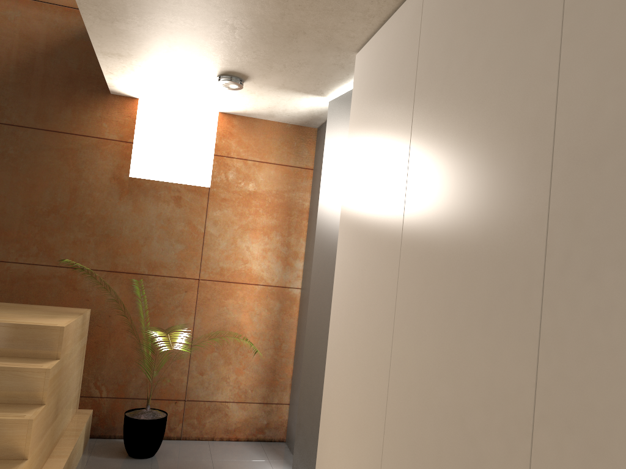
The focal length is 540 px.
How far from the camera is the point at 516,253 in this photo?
1320 mm

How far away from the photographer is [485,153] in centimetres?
151

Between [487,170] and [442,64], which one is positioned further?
[442,64]

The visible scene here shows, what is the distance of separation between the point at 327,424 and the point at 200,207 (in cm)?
216

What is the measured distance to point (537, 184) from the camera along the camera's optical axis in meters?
1.27

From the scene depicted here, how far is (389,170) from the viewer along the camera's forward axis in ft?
7.18

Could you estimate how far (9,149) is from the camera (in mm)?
3853

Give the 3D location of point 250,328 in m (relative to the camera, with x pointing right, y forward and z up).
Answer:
(-0.49, 4.24, -0.73)

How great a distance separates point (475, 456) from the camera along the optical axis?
4.55 ft

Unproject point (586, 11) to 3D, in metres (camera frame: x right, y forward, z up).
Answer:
(0.59, 1.18, 0.49)

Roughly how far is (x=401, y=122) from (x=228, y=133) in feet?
7.81

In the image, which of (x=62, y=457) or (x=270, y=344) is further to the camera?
(x=270, y=344)

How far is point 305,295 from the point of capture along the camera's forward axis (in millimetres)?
4161

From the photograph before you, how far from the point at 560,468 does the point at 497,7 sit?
1.20 metres

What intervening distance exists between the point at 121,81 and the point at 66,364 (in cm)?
190

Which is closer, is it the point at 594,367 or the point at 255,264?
the point at 594,367

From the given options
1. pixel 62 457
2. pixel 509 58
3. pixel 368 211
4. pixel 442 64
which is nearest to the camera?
pixel 509 58

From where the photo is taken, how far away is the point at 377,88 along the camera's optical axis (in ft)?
8.02

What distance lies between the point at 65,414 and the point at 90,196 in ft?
5.00

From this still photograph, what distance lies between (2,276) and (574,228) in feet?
12.6

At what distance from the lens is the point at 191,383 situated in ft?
13.5

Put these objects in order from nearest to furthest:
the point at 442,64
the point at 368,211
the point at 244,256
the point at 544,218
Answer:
the point at 544,218 → the point at 442,64 → the point at 368,211 → the point at 244,256

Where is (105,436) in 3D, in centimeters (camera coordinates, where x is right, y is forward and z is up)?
(-151, 394, -147)
